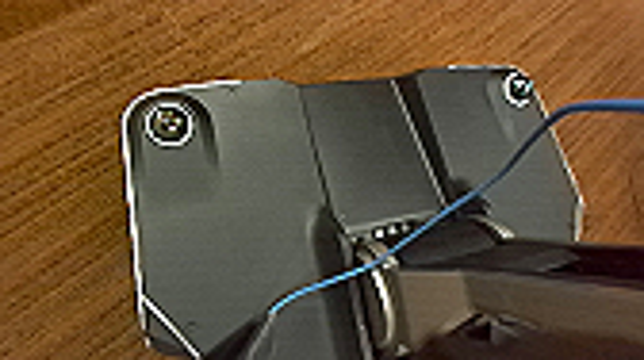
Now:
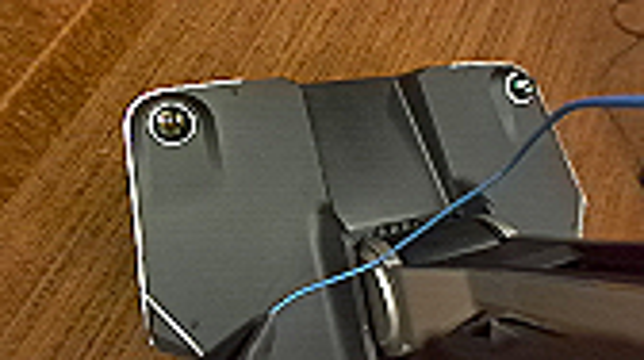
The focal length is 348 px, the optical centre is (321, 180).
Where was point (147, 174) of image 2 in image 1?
moved
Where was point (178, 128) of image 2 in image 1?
moved
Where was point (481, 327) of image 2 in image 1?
on the gripper
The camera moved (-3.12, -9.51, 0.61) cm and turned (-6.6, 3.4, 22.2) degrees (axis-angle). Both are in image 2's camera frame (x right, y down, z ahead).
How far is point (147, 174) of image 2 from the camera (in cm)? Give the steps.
Same point in image 1: it moved, so can't triangulate
Depth: about 40.6 cm
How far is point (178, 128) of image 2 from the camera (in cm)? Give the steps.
Same point in image 1: it moved, so can't triangulate
Depth: about 42.3 cm
